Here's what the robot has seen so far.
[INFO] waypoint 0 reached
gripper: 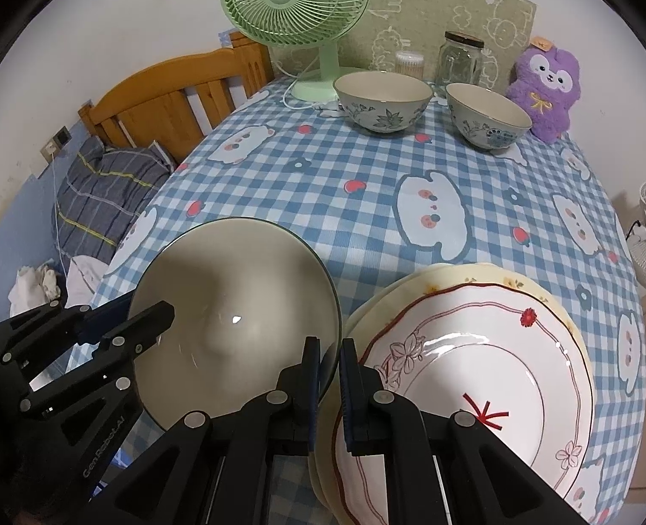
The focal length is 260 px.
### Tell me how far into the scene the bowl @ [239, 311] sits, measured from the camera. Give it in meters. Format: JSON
{"estimate_m": 0.16}

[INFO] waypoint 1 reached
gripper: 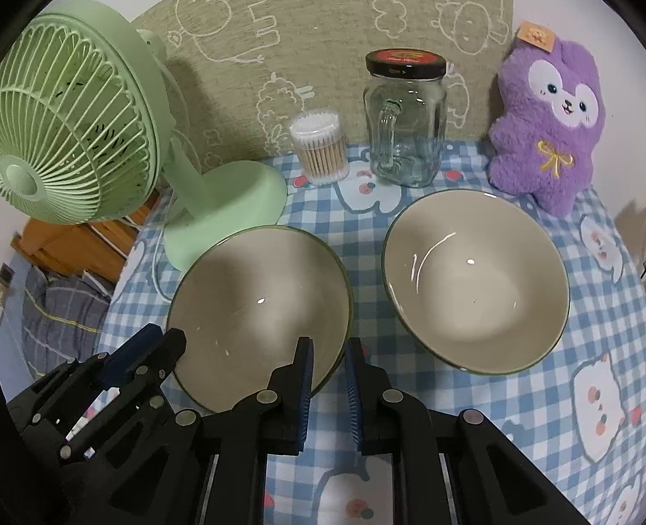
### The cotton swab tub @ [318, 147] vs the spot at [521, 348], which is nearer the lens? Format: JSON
{"estimate": "spot at [521, 348]"}

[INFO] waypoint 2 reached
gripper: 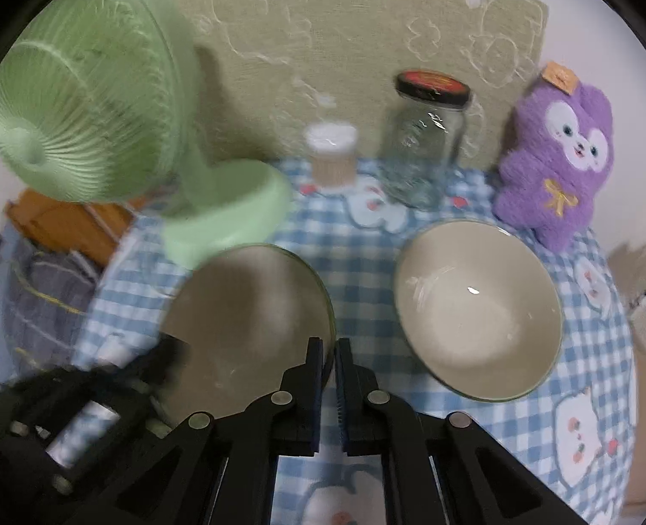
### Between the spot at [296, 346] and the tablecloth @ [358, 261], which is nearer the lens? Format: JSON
{"estimate": "spot at [296, 346]"}

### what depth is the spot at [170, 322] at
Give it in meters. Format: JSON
{"estimate_m": 0.15}

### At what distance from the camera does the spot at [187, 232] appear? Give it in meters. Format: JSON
{"estimate_m": 0.26}

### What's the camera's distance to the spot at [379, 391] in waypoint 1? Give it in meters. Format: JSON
{"estimate_m": 0.08}

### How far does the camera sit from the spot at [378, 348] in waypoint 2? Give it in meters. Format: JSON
{"estimate_m": 0.19}

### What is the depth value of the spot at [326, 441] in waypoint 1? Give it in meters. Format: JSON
{"estimate_m": 0.16}

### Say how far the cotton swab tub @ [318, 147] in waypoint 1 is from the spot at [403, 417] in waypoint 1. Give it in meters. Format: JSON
{"estimate_m": 0.25}

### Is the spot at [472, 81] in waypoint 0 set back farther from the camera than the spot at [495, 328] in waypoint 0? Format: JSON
{"estimate": true}

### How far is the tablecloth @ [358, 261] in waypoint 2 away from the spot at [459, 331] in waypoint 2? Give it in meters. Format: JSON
{"estimate_m": 0.11}

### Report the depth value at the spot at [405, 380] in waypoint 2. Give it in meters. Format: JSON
{"estimate_m": 0.18}

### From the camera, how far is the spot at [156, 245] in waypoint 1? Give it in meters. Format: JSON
{"estimate_m": 0.31}

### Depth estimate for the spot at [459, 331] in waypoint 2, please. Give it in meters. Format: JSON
{"estimate_m": 0.17}

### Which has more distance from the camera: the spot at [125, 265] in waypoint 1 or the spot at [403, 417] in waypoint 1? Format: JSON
{"estimate": "spot at [125, 265] in waypoint 1"}

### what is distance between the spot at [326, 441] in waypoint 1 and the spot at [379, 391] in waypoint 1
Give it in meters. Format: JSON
{"estimate_m": 0.11}

